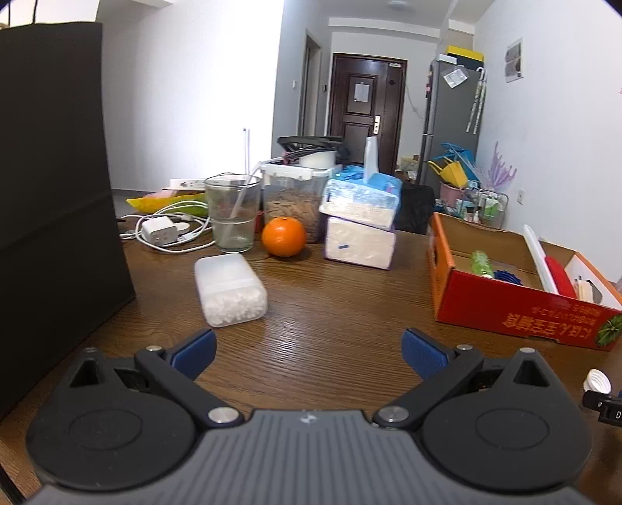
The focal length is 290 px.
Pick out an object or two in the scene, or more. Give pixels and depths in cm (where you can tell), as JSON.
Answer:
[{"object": "box", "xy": [517, 311], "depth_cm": 26.7}, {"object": "cap", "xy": [597, 381]}, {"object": "straw", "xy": [242, 195], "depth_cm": 39.3}, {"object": "black bag", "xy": [51, 186]}]

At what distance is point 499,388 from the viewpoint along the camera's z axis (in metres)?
0.061

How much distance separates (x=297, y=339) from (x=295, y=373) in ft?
0.149

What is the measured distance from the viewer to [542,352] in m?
0.252

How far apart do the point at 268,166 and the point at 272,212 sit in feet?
0.262

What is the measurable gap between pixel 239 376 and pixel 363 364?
112 millimetres

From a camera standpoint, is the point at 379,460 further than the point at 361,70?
No

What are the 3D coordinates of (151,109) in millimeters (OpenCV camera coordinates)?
(-1796, -1637, 2647)

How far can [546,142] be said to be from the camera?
1168 mm

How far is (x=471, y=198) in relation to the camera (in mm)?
1856

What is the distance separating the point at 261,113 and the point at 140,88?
5.482 feet

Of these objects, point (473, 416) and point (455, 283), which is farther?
point (455, 283)

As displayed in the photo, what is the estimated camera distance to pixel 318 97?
3.723 metres

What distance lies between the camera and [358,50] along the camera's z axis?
3706mm

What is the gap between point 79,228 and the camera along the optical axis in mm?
213

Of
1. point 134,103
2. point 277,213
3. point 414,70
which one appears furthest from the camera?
point 414,70

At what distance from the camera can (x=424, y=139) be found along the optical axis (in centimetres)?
269.2

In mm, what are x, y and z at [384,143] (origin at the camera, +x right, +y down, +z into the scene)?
(1159, -1730, 4275)
